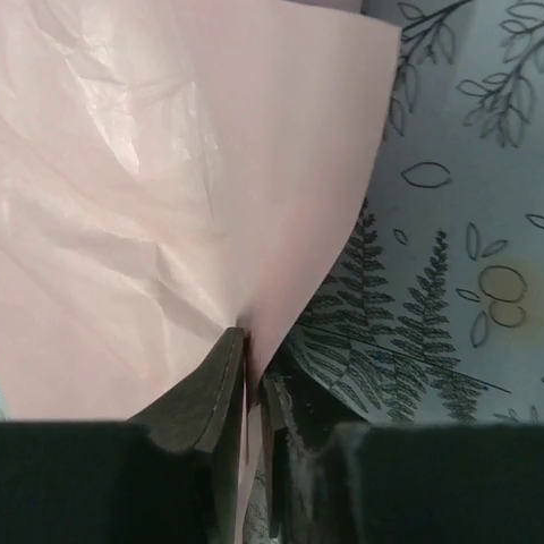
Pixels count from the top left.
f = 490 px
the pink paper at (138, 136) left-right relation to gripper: Left
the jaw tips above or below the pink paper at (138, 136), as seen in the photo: Below
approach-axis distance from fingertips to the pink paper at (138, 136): 47 millimeters
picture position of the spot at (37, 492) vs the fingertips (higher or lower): Lower
